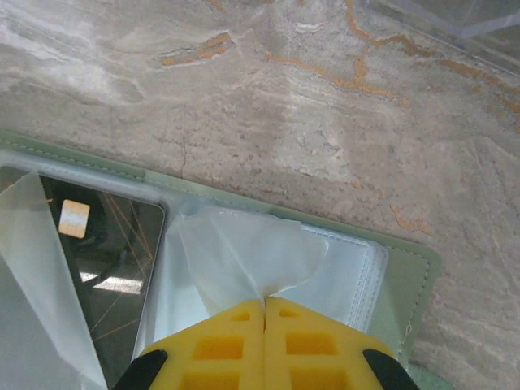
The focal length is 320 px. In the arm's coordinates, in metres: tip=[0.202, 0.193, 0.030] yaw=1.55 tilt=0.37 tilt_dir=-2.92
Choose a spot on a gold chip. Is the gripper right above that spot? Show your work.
Gold chip: at (74, 218)
Where the gripper would land: (266, 303)
Offset right in the image ≈ -0.060 m
Offset up in the image ≈ 0.030 m
Image right, in the arm's axes = (cos(yaw), sin(yaw)) = (cos(1.55), sin(1.55)) = (0.021, 1.000)
Image up, in the arm's axes = (-sin(yaw), cos(yaw)) = (-1.000, 0.021)
Move = offset right × image right + offset up × image up = -0.060 × (0.021, 1.000) + 0.030 × (-1.000, 0.021) = (-0.031, -0.059) m
Target = tip + move = (0.202, 0.193) + (-0.031, -0.059) = (0.171, 0.134) m
Length of the move = √((-0.031)² + (-0.059)²) = 0.067 m
Lined up (within 0.02 m)? 0.067 ≥ 0.02, so no
